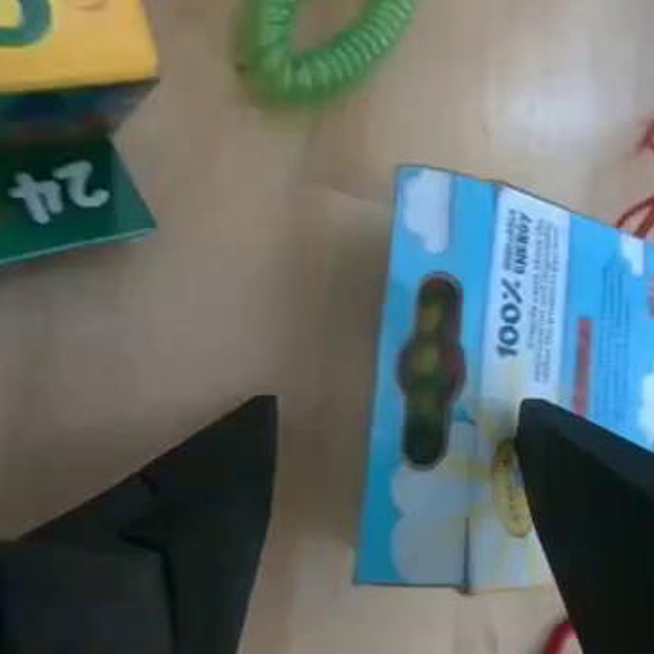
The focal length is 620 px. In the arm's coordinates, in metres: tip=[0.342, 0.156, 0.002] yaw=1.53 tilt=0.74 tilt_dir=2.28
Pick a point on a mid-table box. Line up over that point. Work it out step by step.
Mid-table box: at (548, 377)
Going straight down, the gripper lands at: (413, 419)
Gap right in the image ≈ 0.026 m
Gap up in the image ≈ 0.008 m
Image right, in the arm's axes = (cos(yaw), sin(yaw)) = (cos(1.53), sin(1.53)) = (0.041, 0.999)
Image up, in the arm's axes = (-sin(yaw), cos(yaw)) = (-0.999, 0.041)
Move = gap right × image right + gap up × image up = 0.026 × (0.041, 0.999) + 0.008 × (-0.999, 0.041) = (-0.007, 0.026) m
Goal = tip + move = (0.342, 0.156) + (-0.007, 0.026) = (0.335, 0.182) m
Length of the move = √((-0.007)² + 0.026²) = 0.027 m
Lined up before moving (within 0.02 m)? 0.027 ≥ 0.02, so no
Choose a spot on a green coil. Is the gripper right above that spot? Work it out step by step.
Green coil: at (329, 18)
Going straight down, the gripper lands at: (413, 419)
Gap right in the image ≈ -0.008 m
Gap up in the image ≈ 0.082 m
Image right, in the arm's axes = (cos(yaw), sin(yaw)) = (cos(1.53), sin(1.53)) = (0.041, 0.999)
Image up, in the arm's axes = (-sin(yaw), cos(yaw)) = (-0.999, 0.041)
Move = gap right × image right + gap up × image up = -0.008 × (0.041, 0.999) + 0.082 × (-0.999, 0.041) = (-0.082, -0.005) m
Goal = tip + move = (0.342, 0.156) + (-0.082, -0.005) = (0.260, 0.151) m
Length of the move = √((-0.082)² + (-0.005)²) = 0.082 m
Lined up (within 0.02 m)? 0.082 ≥ 0.02, so no
